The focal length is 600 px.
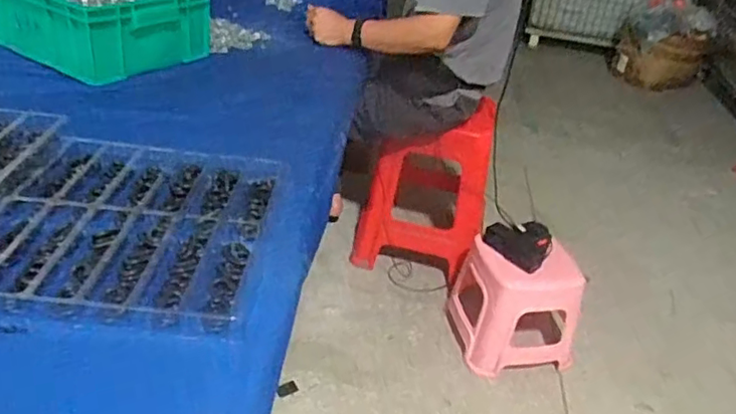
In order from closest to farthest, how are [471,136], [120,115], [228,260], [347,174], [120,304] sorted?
[120,304]
[228,260]
[120,115]
[471,136]
[347,174]

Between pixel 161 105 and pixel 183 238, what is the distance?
1.361 ft

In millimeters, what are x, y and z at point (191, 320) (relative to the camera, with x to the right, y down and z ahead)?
(-183, 117, 624)

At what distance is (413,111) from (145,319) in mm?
1122

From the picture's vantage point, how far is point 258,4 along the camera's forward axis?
1.756 m

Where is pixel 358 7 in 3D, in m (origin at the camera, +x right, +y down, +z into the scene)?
(-0.032, -0.666, 2.004)

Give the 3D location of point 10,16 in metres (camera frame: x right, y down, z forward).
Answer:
(-0.709, -0.378, 1.192)

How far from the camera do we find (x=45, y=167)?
0.828m

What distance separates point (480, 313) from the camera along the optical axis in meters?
1.574

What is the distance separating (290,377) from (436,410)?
0.373m

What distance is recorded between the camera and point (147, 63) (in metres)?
1.190

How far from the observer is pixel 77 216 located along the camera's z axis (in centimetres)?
72.7

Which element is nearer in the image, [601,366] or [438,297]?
[601,366]

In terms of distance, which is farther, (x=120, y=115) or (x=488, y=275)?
(x=488, y=275)

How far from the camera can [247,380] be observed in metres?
0.572

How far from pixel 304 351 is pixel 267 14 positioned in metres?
0.929

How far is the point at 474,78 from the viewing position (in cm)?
158.6

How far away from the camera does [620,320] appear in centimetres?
176.4

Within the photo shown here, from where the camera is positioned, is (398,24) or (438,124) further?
(438,124)

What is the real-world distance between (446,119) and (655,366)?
91.3 cm

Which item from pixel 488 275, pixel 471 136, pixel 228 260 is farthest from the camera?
pixel 471 136

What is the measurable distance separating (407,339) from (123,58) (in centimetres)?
103.8

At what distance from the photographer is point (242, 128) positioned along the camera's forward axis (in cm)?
104.5
